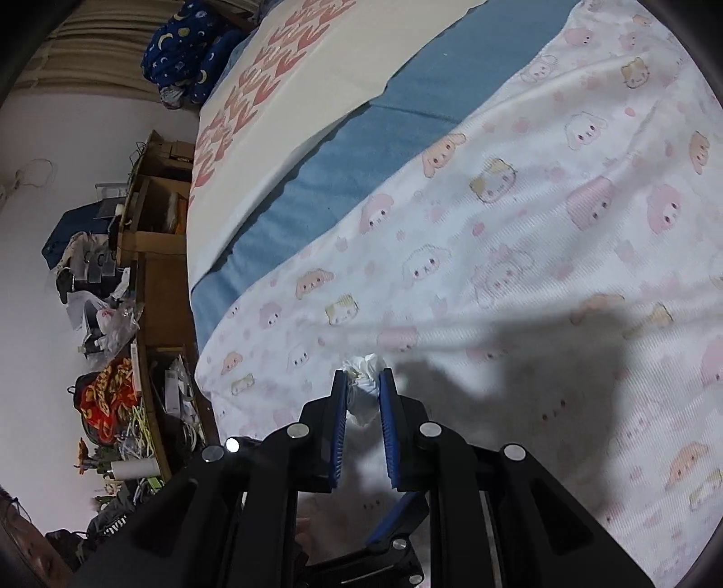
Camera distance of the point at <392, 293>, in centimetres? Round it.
22 centimeters

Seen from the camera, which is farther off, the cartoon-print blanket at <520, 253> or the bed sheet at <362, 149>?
The bed sheet

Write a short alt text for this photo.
Gripper over bedding in a cluttered room

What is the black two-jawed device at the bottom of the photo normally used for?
It is used for gripping and picking things up.

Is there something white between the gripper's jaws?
Yes, a crumpled white piece of material is between the jaws.

